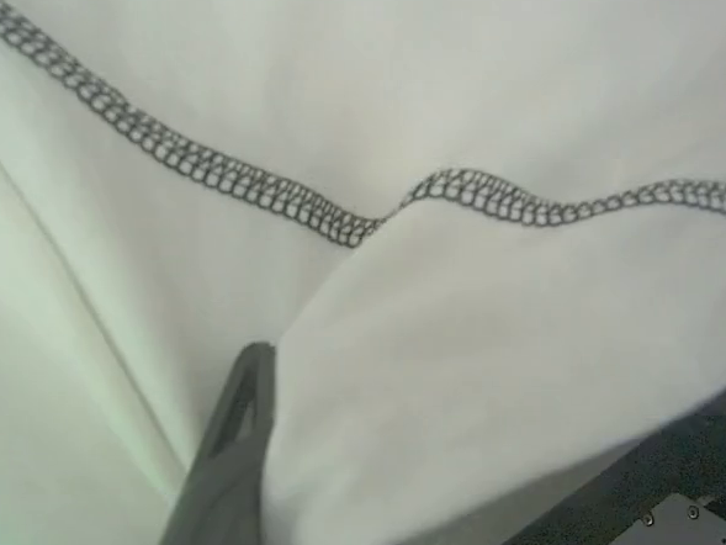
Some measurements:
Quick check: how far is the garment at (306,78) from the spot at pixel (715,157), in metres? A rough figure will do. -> Somewhere around 0.10 metres.
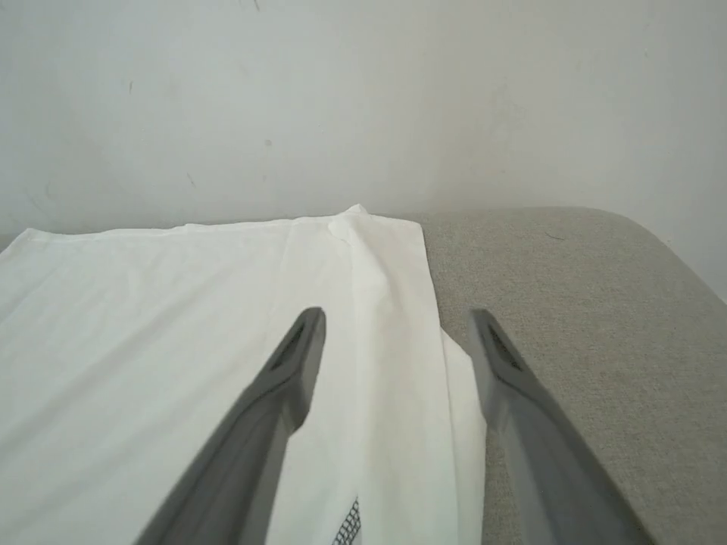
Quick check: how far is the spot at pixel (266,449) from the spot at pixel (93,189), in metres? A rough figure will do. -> Somewhere around 0.63 metres.
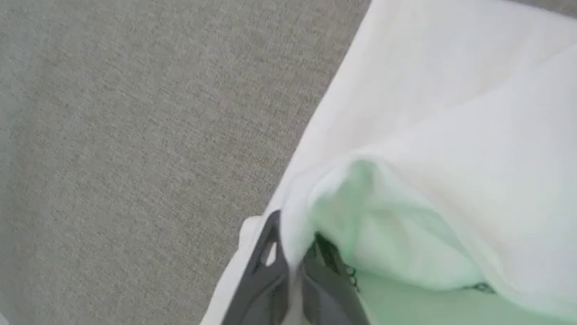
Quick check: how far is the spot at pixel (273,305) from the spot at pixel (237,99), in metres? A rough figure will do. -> Somewhere around 0.09 metres.
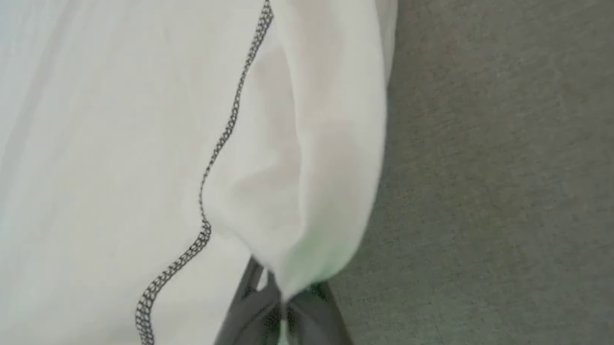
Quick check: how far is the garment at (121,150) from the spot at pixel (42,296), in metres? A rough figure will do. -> Somewhere around 0.09 metres.
